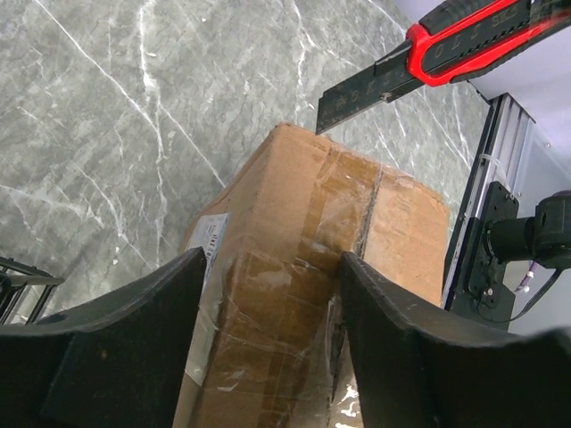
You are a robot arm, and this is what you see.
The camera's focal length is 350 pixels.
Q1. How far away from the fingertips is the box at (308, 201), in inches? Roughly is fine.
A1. 1

